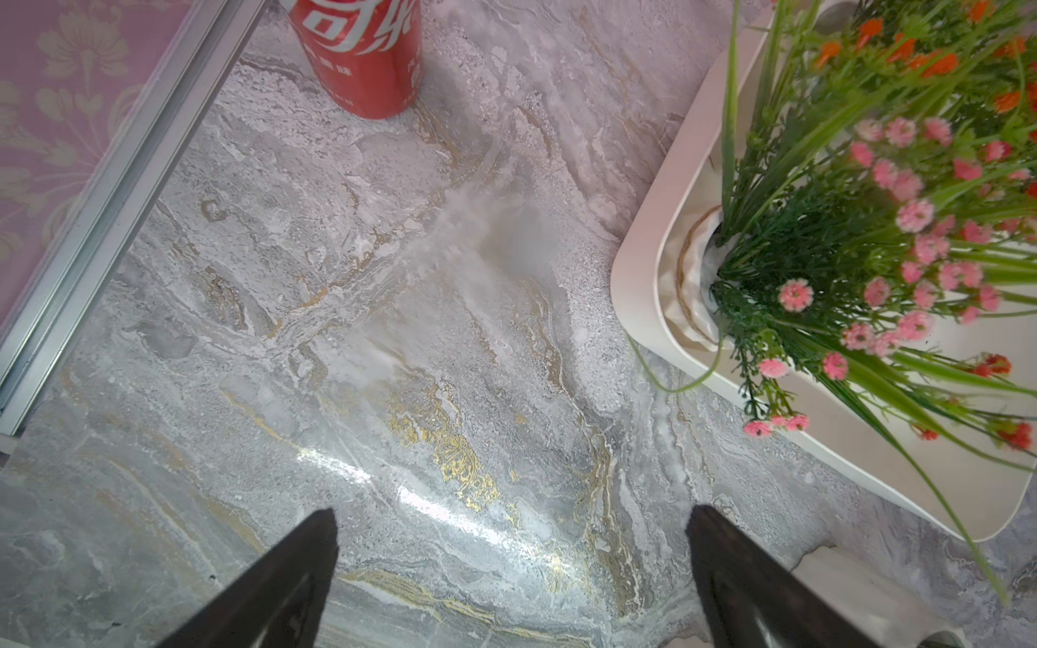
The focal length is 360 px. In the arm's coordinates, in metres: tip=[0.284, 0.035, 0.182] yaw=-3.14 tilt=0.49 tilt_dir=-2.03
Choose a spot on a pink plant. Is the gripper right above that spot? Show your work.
Pink plant: at (794, 293)
Going straight down, the gripper lands at: (459, 386)
Gap right in the image: about 0.117 m
Gap up in the image: about 0.058 m
Image right, in the arm's axes = (cos(yaw), sin(yaw)) = (cos(-3.14), sin(-3.14)) = (-1.000, -0.002)
Image up, in the arm's axes = (-sin(yaw), cos(yaw)) = (0.002, -1.000)
Move = gap right * image right + gap up * image up = 0.117 * (-1.000, -0.002) + 0.058 * (0.002, -1.000) = (-0.117, -0.058) m
Goal = tip + move = (0.284, 0.035) + (-0.117, -0.058) = (0.167, -0.023) m
Length of the move = sqrt((-0.117)^2 + (-0.058)^2) = 0.131 m
Lined up (within 0.02 m)? 0.131 >= 0.02, so no
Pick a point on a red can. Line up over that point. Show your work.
Red can: at (362, 36)
Going straight down, the gripper lands at: (459, 386)
Gap right in the image: about -0.048 m
Gap up in the image: about 0.164 m
Image right, in the arm's axes = (cos(yaw), sin(yaw)) = (cos(-3.14), sin(-3.14)) = (-1.000, -0.002)
Image up, in the arm's axes = (-sin(yaw), cos(yaw)) = (0.002, -1.000)
Move = gap right * image right + gap up * image up = -0.048 * (-1.000, -0.002) + 0.164 * (0.002, -1.000) = (0.048, -0.164) m
Goal = tip + move = (0.284, 0.035) + (0.048, -0.164) = (0.332, -0.129) m
Length of the move = sqrt(0.048^2 + (-0.164)^2) = 0.171 m
Lined up to begin with (within 0.02 m)? 0.171 >= 0.02, so no
